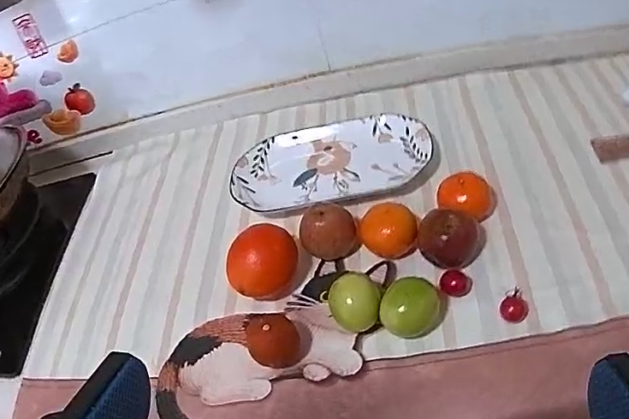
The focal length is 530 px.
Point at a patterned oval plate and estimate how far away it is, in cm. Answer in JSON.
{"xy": [355, 159], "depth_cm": 71.8}
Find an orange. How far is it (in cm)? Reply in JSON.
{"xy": [260, 263], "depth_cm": 55.0}
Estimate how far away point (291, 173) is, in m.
0.724
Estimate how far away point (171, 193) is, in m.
0.758
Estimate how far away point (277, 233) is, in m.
0.571
